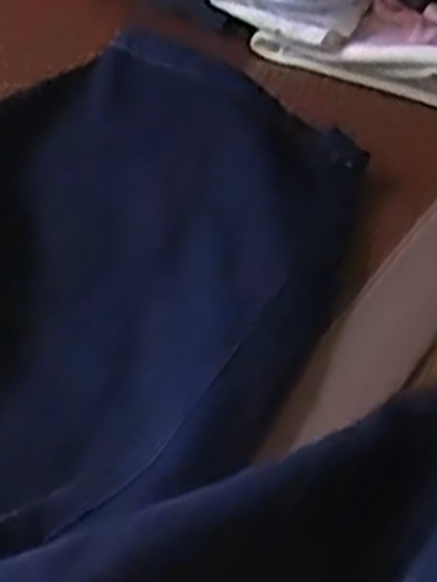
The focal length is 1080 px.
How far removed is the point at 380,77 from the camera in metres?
0.661

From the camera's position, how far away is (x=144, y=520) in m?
0.375

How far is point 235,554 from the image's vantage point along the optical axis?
37.5 centimetres

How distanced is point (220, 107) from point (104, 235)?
11.2 cm

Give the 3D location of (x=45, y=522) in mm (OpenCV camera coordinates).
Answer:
(-63, 84, 394)

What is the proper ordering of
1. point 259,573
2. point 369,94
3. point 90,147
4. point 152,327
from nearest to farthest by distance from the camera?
point 259,573
point 152,327
point 90,147
point 369,94

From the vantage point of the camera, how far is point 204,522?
1.235ft

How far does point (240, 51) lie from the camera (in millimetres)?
717

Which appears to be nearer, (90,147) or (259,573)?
(259,573)

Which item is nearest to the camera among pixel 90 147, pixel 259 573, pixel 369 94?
pixel 259 573

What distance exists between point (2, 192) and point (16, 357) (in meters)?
0.101

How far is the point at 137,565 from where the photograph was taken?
359 millimetres

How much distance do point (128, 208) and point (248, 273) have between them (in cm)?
7.4

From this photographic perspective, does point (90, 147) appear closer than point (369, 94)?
Yes

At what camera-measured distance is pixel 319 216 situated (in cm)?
54.7

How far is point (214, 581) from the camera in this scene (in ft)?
1.203

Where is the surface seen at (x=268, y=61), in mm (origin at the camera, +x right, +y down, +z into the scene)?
(33, -151, 701)

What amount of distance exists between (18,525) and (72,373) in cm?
9.5

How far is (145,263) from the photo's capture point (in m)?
0.513

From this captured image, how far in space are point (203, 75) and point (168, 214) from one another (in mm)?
120

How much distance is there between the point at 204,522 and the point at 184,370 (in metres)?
0.105

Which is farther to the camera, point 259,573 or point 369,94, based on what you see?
point 369,94

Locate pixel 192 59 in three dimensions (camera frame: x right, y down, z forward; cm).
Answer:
(-1.5, -13.6, 62.3)
